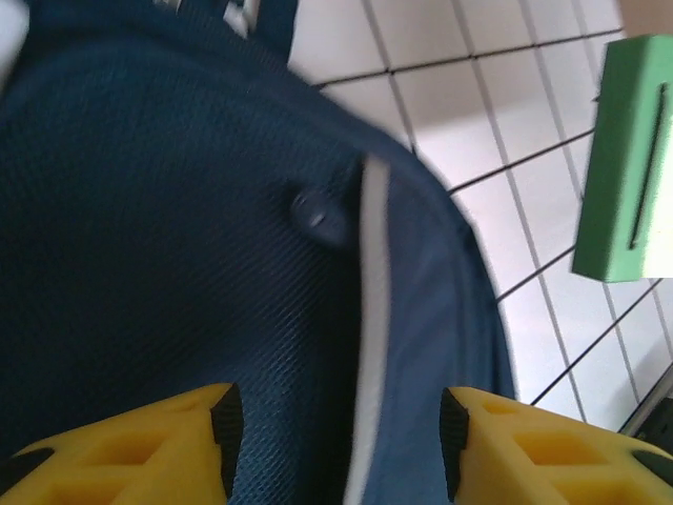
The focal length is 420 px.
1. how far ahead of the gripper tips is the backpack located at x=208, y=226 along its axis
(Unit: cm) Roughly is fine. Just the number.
5
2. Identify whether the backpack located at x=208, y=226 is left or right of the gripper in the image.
left
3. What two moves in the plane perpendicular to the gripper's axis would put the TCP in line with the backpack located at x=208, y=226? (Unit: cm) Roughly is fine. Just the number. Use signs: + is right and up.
-4, 2
